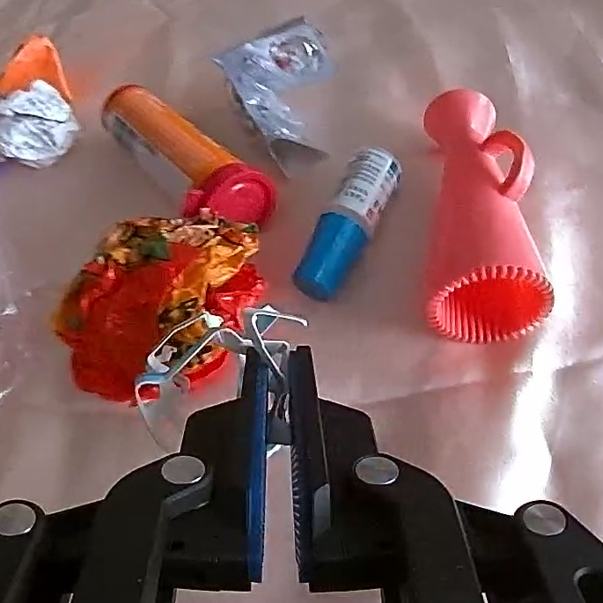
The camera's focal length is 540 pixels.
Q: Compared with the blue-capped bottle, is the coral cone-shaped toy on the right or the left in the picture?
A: Right
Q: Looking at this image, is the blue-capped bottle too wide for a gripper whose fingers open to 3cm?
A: No
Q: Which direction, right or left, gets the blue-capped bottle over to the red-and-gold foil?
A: Left
